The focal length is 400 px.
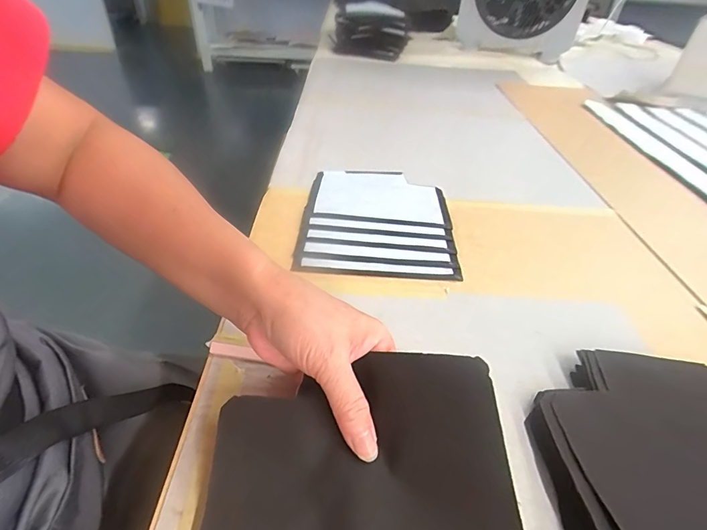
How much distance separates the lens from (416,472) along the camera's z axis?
229 mm

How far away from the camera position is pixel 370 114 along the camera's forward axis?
112.1 centimetres

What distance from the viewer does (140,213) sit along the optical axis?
0.284 meters

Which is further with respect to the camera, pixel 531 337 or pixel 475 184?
pixel 475 184

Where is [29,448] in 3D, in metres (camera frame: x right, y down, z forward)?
(-0.203, 0.115, 0.249)

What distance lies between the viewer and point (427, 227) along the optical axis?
0.463 metres

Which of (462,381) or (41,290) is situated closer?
(462,381)

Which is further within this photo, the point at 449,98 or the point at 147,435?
the point at 449,98

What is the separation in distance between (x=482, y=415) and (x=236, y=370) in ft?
0.584

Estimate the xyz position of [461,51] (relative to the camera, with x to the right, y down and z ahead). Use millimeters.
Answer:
(306, -603, 1125)

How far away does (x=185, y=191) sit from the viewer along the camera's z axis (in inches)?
11.72

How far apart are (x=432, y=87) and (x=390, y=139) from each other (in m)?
0.178

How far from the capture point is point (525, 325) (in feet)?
1.178

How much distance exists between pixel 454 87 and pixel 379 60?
0.227 metres

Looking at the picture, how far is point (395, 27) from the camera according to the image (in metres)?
1.036

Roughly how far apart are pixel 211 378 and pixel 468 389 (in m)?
0.184

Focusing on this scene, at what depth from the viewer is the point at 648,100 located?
2.587ft

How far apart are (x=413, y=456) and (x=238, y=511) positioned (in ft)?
0.333

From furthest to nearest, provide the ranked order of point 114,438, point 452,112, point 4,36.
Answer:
point 452,112
point 114,438
point 4,36

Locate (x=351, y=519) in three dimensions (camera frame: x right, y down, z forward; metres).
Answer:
(-0.001, 0.138, 0.216)

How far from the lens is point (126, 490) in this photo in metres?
0.334

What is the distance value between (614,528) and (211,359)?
0.904ft

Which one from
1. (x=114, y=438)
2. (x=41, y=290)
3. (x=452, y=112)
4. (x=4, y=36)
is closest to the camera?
(x=4, y=36)
